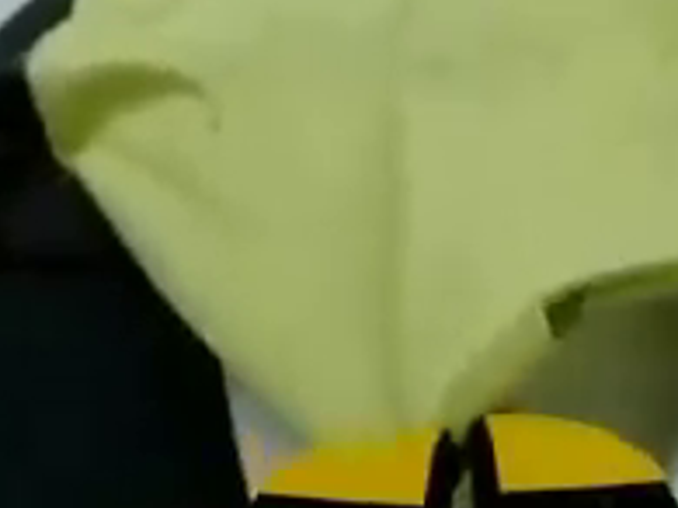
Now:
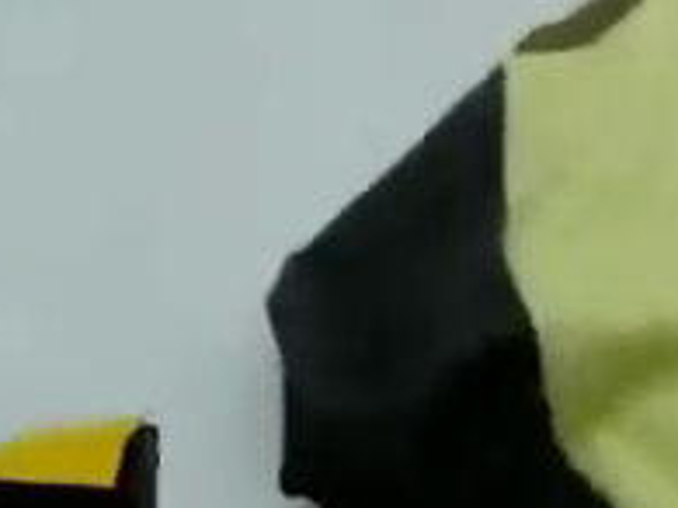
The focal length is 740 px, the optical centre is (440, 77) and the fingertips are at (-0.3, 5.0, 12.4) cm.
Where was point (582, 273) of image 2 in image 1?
[72, 48]
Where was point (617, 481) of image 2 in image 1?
[91, 177]
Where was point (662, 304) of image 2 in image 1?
[113, 54]
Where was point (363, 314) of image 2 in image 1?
out of view
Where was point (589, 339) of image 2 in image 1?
[59, 82]
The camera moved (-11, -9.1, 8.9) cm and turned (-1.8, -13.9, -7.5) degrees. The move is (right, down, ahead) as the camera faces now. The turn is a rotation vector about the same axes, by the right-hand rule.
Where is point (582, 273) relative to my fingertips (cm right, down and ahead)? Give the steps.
In image 1: (72, 48)
Lens distortion: too large to triangulate
Estimated depth: about 20.3 cm
Right of the camera: about 4.0 cm
Down from the camera: about 5.6 cm
From the fingertips = (right, down, depth) - fingertips = (4.0, 5.6, 20.3) - (-0.3, 5.0, 12.4) = (4.3, 0.6, 7.9) cm
Between the fingers? no
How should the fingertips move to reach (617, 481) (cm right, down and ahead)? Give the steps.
In image 1: (91, 177)
Lens distortion: too large to triangulate
Estimated depth: about 17.0 cm
Right of the camera: about 4.6 cm
Down from the camera: about 10.6 cm
From the fingertips = (right, down, depth) - fingertips = (4.6, 10.6, 17.0) - (-0.3, 5.0, 12.4) = (4.9, 5.6, 4.6) cm
Between the fingers? no
